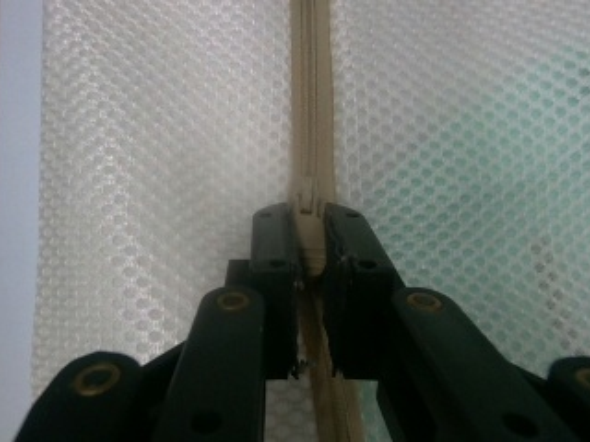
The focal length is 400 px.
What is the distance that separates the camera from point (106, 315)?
110 millimetres

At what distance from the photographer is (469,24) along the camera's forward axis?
0.132 m

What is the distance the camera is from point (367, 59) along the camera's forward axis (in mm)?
124

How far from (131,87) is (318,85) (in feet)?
0.188

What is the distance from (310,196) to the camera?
0.100 metres

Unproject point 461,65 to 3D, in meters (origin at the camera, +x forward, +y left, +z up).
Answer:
(0.129, -0.052, 0.049)

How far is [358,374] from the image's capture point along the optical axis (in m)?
0.079

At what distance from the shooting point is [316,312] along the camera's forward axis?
94mm

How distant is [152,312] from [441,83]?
110mm

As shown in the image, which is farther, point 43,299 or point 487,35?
point 487,35

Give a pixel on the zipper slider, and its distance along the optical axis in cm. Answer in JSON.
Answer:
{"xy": [308, 203], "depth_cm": 10.0}

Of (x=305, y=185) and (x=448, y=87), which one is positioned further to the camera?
(x=448, y=87)

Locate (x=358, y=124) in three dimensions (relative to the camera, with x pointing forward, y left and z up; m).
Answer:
(0.106, -0.016, 0.025)

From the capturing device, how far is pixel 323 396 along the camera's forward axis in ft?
0.294

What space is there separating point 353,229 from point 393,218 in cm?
3.8

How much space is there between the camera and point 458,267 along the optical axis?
4.81 inches

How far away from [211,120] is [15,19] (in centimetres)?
7.0
